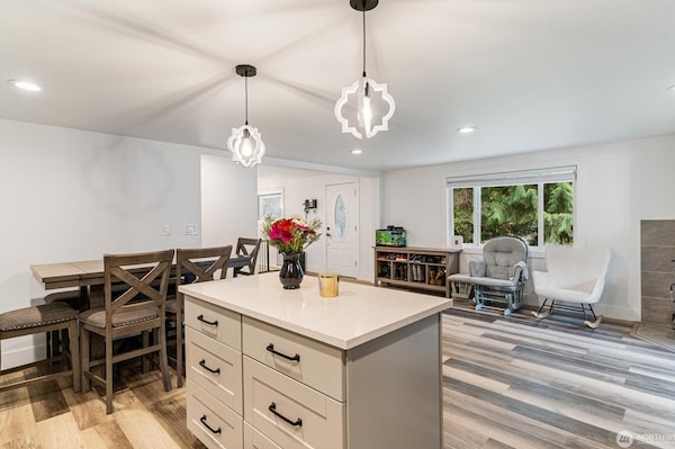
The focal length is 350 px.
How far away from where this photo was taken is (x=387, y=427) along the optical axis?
1363mm

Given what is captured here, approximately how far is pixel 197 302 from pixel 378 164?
431cm

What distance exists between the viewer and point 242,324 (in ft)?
5.28

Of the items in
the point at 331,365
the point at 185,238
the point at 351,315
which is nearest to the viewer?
the point at 331,365

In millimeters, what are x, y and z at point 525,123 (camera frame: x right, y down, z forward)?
(1778, -958, 3271)

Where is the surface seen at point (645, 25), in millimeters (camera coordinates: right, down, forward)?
(1423, -922, 1593)

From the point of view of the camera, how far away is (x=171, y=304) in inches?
112

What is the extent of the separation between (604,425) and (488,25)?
2409 millimetres

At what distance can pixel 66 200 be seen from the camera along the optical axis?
3.37 meters

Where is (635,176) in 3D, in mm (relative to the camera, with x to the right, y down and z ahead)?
(3507, -573, 4086)

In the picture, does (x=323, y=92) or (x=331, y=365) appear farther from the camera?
(x=323, y=92)

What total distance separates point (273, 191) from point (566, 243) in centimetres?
631

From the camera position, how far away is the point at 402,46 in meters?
1.80

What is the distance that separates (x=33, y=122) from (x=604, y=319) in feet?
21.2

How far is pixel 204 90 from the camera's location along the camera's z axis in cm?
243

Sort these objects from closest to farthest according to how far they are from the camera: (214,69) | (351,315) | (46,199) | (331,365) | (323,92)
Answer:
(331,365)
(351,315)
(214,69)
(323,92)
(46,199)

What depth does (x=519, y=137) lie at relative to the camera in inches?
152

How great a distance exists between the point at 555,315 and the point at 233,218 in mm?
4652

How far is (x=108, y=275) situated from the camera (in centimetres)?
227

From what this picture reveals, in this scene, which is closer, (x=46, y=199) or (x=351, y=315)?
(x=351, y=315)

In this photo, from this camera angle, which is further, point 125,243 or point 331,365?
point 125,243

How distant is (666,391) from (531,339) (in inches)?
46.1

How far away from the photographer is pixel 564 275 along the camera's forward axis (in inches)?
175
